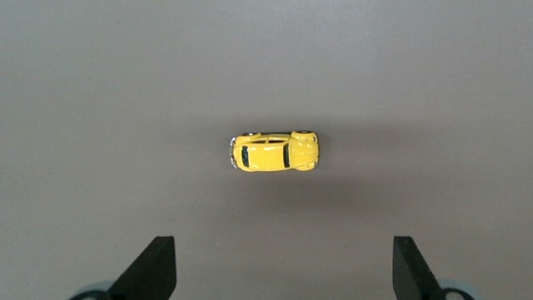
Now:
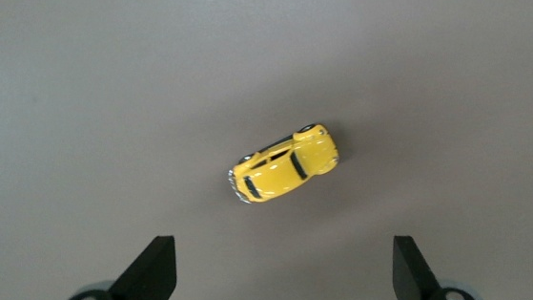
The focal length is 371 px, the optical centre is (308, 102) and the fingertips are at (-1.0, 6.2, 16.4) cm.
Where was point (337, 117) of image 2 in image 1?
[329, 133]
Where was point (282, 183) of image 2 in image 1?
[268, 163]
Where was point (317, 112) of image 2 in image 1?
[316, 124]
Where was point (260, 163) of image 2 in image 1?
[259, 141]
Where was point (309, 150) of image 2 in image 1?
[298, 148]
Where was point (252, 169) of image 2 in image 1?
[251, 143]
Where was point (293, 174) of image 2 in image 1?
[279, 160]
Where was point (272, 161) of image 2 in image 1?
[269, 143]
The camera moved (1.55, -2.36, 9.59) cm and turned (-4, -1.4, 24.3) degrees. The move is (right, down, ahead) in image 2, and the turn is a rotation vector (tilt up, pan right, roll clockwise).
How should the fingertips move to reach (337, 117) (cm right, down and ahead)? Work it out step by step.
In image 1: (329, 133)
Lens distortion: small
Corrected for the turn = (329, 133) rotated by (4, 1.4, -24.3) degrees = (343, 95)
Disparity in y = 95 - 117 = -22 px
Pixels from centre = 95 - 102 = -7 px
Depth = (focal length · move down - pixels from centre · move ahead) / disparity = (371 · (-2.36) - (-7) · 9.59) / (-22) = (-875.56 - (-67.13)) / (-22) = -808.43 / (-22) = 36.7 cm
Right of the camera = (x - centre x) · depth / focal length = (337 - 308) · 36.7 / 371 = 2.9 cm
Down from the camera = (y - centre y) · depth / focal length = (117 - 102) · 36.7 / 371 = 1.5 cm
Offset = (right, down, depth) - fingertips = (2.9, 1.5, 36.7) - (-1.0, 6.2, 16.4) = (3.9, -4.7, 20.3) cm
Between the fingers? no
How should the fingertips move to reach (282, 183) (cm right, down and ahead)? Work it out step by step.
In image 1: (268, 163)
Lens distortion: small
Corrected for the turn = (268, 163) rotated by (4, 1.4, -24.3) degrees = (300, 146)
Disparity in y = 146 - 183 = -37 px
Pixels from centre = 146 - 102 = 44 px
Depth = (focal length · move down - pixels from centre · move ahead) / disparity = (371 · (-2.36) - 44 · 9.59) / (-37) = (-875.56 - 421.96) / (-37) = -1297.52 / (-37) = 35.1 cm
Right of the camera = (x - centre x) · depth / focal length = (282 - 308) · 35.1 / 371 = -2.5 cm
Down from the camera = (y - centre y) · depth / focal length = (183 - 102) · 35.1 / 371 = 7.7 cm
Offset = (right, down, depth) - fingertips = (-2.5, 7.7, 35.1) - (-1.0, 6.2, 16.4) = (-1.5, 1.5, 18.7) cm
Between the fingers? no
